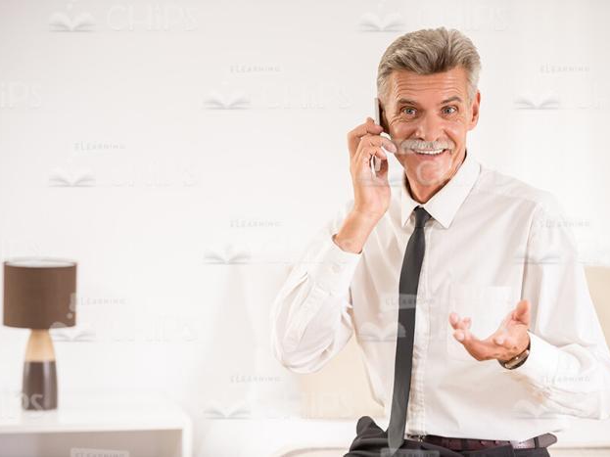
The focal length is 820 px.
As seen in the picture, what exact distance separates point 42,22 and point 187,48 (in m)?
0.55

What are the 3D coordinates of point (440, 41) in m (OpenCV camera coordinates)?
(0.33, -0.46, 2.02)

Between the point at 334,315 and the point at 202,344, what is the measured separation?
1377 millimetres

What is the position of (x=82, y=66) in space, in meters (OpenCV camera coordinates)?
(-0.85, -0.62, 3.14)

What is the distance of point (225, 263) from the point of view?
322cm

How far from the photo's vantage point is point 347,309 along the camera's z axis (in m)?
2.07

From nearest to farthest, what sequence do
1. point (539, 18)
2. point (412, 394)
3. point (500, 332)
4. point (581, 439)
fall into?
point (500, 332) < point (412, 394) < point (581, 439) < point (539, 18)

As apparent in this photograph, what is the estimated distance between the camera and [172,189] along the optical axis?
10.4ft

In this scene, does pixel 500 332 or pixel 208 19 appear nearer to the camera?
pixel 500 332

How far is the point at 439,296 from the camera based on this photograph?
2.03m

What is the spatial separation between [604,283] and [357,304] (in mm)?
1533

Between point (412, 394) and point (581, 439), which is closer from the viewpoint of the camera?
point (412, 394)

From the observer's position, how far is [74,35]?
10.3 feet

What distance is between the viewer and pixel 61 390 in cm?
319

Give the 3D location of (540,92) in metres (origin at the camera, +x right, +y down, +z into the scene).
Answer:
(0.96, -0.55, 3.31)

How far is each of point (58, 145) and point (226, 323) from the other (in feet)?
3.12

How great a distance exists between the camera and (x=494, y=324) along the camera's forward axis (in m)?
2.11

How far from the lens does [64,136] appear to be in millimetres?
3137

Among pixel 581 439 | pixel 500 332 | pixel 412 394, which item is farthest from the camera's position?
pixel 581 439

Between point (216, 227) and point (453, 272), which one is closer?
point (453, 272)

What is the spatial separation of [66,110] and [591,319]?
2135 millimetres

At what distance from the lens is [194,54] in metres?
3.17

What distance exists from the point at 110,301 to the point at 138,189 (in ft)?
1.49
